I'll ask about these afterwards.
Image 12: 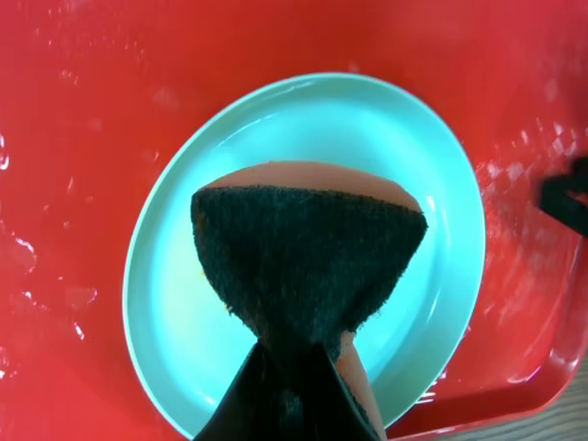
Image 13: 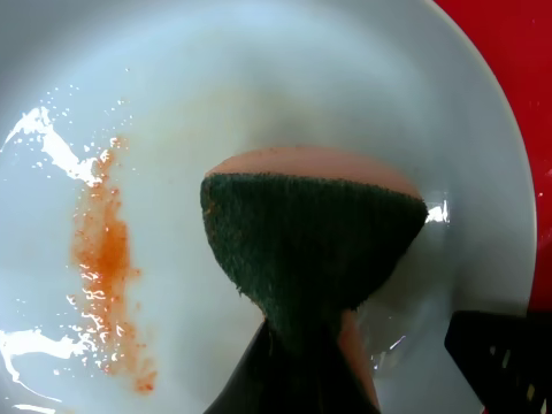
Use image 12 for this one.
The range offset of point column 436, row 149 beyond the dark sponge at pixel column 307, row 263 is 13 cm.
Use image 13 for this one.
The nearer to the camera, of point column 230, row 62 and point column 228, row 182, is point column 228, row 182.
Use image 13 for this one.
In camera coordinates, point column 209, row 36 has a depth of 11 cm.
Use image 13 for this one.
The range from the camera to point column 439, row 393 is 14 cm.
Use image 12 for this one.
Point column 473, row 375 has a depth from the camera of 27 cm.
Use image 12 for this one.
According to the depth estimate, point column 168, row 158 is 16 cm from the camera.
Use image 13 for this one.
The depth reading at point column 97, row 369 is 12 cm.
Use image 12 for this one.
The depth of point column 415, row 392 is 23 cm.
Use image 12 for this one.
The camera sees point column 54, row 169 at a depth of 15 cm.
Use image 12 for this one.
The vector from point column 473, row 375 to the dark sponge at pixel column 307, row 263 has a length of 25 cm.
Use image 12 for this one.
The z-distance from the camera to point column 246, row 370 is 8 cm.
